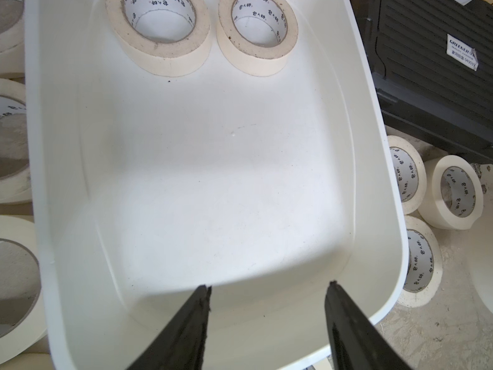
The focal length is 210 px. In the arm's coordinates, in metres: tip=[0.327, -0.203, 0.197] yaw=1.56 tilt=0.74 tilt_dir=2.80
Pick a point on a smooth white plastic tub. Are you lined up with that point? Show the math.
Smooth white plastic tub: at (218, 177)
Where the gripper would land if lowered vertically: (230, 253)
Error right in the image ≈ -0.020 m
Error up in the image ≈ 0.091 m
Image right, in the arm's axes = (cos(yaw), sin(yaw)) = (cos(1.56), sin(1.56)) = (0.011, 1.000)
Image up, in the arm's axes = (-sin(yaw), cos(yaw)) = (-1.000, 0.011)
Move = error right * image right + error up * image up = -0.020 * (0.011, 1.000) + 0.091 * (-1.000, 0.011) = (-0.091, -0.019) m
Goal = tip + move = (0.327, -0.203) + (-0.091, -0.019) = (0.236, -0.222) m
Length of the move = sqrt((-0.091)^2 + (-0.019)^2) = 0.093 m
Lined up (within 0.02 m)? 0.093 >= 0.02, so no
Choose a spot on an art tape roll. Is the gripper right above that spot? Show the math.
Art tape roll: at (258, 30)
Where the gripper would land if lowered vertically: (230, 253)
Error right in the image ≈ 0.029 m
Error up in the image ≈ 0.312 m
Image right, in the arm's axes = (cos(yaw), sin(yaw)) = (cos(1.56), sin(1.56)) = (0.011, 1.000)
Image up, in the arm's axes = (-sin(yaw), cos(yaw)) = (-1.000, 0.011)
Move = error right * image right + error up * image up = 0.029 * (0.011, 1.000) + 0.312 * (-1.000, 0.011) = (-0.312, 0.032) m
Goal = tip + move = (0.327, -0.203) + (-0.312, 0.032) = (0.015, -0.171) m
Length of the move = sqrt((-0.312)^2 + 0.032^2) = 0.314 m
Lined up (within 0.02 m)? 0.314 >= 0.02, so no
